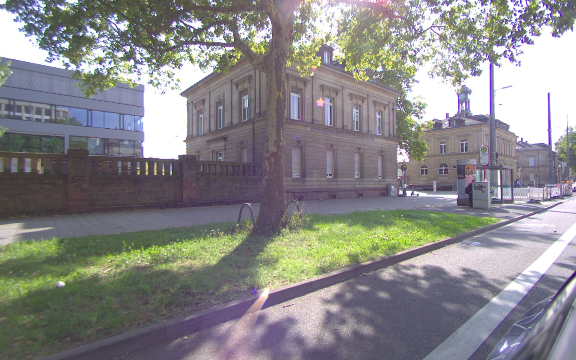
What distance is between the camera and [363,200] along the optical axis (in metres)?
20.3

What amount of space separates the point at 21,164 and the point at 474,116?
195ft

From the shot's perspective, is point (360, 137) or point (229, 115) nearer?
point (229, 115)

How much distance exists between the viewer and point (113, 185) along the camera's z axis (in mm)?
13129

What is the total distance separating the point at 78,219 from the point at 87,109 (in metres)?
38.8

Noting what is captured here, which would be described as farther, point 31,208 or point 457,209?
point 457,209

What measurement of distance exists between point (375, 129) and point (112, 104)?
3759 cm

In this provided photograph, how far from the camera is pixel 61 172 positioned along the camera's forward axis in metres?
12.1

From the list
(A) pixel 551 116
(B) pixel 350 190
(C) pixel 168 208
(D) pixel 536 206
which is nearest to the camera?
(C) pixel 168 208

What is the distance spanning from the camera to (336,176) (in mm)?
22892

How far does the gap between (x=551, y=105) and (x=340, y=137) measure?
37.8m

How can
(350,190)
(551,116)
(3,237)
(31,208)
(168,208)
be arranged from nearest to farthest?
(3,237)
(31,208)
(168,208)
(350,190)
(551,116)

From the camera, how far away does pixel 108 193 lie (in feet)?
42.7

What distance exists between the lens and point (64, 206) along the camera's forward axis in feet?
39.3

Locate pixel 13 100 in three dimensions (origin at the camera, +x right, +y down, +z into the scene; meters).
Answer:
(-33.12, -9.00, 36.50)

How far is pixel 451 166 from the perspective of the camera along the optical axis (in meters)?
50.3

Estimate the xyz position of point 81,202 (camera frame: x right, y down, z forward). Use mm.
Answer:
(-8365, 1035, 12269)

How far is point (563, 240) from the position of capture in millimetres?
7469

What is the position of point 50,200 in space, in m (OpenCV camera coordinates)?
(-9.18, 0.90, 11.70)

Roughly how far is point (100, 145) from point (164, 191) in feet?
115

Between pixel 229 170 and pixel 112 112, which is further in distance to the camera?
pixel 112 112

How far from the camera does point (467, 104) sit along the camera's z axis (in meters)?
57.2

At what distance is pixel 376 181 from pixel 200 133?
1632 centimetres
